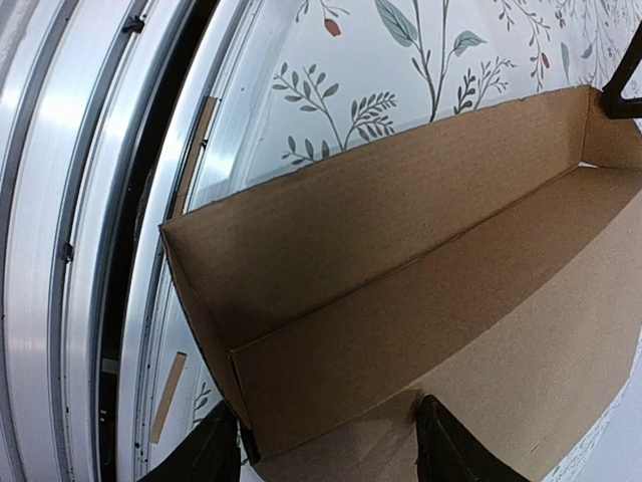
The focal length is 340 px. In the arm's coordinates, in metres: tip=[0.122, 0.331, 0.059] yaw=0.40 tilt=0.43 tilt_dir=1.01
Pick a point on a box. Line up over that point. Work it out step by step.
Box: at (448, 260)
Going straight down, the gripper lands at: (326, 416)
Error right in the picture ≈ 0.068 m
Error up in the picture ≈ 0.034 m
Picture right, in the arm's axes = (cos(yaw), sin(yaw)) = (cos(0.40), sin(0.40)) = (0.921, 0.389)
Picture up, in the arm's axes = (-sin(yaw), cos(yaw)) = (-0.389, 0.921)
Move = error right · picture right + error up · picture up = 0.068 · (0.921, 0.389) + 0.034 · (-0.389, 0.921) = (0.049, 0.058) m
New position = tip + move = (0.122, 0.331) + (0.049, 0.058) = (0.171, 0.389) m
Distance to move = √(0.049² + 0.058²) = 0.076 m
Lined up before the move (within 0.02 m)? 0.076 ≥ 0.02, so no
